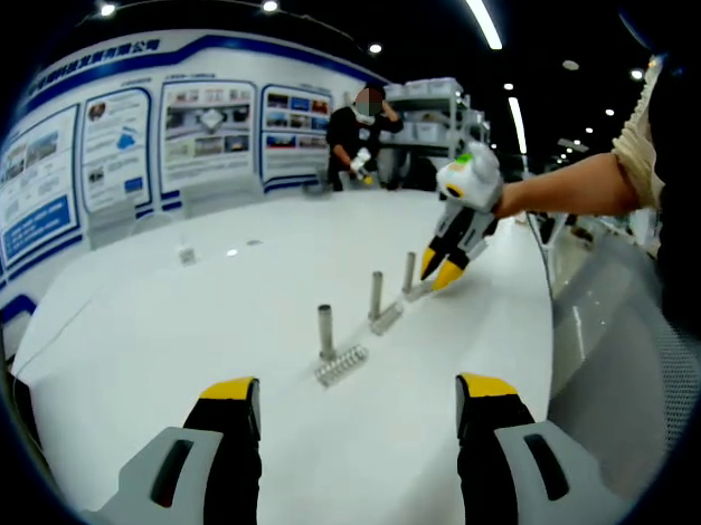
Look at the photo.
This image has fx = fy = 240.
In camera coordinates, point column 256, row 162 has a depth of 2049 mm.
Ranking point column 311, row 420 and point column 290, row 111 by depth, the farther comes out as point column 290, row 111.
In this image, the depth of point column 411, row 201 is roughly 1188 mm.
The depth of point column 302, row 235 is 582 mm.
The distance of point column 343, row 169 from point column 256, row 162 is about 1108 mm.
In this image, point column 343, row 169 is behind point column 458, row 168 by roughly 1220 mm.
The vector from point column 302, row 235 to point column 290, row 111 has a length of 2212 mm.
